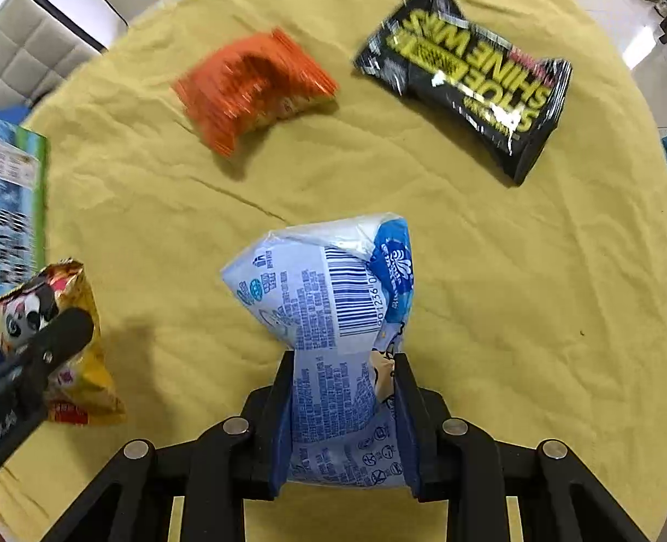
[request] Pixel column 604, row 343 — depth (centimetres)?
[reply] 12.2
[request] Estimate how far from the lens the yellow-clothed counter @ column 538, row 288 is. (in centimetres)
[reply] 13.3
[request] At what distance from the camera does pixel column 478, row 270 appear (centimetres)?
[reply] 14.0
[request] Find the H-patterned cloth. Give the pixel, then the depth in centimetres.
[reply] H-patterned cloth not visible.
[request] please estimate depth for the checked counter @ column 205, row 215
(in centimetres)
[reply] Not in this picture.
